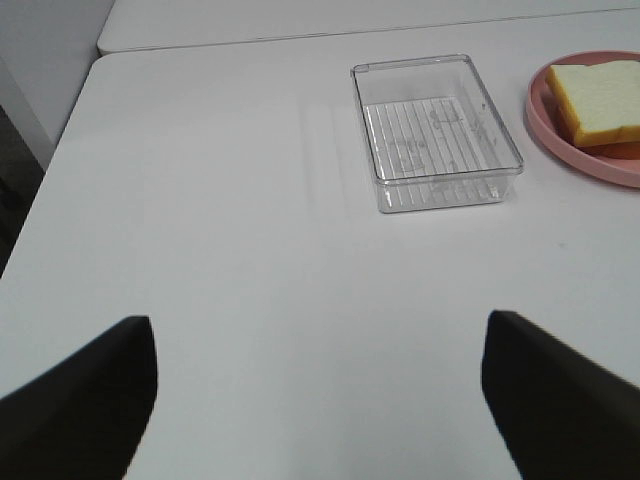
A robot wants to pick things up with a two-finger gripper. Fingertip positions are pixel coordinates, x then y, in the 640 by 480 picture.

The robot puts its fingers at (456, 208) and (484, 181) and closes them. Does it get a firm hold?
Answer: No

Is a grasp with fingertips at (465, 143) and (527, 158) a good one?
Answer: Yes

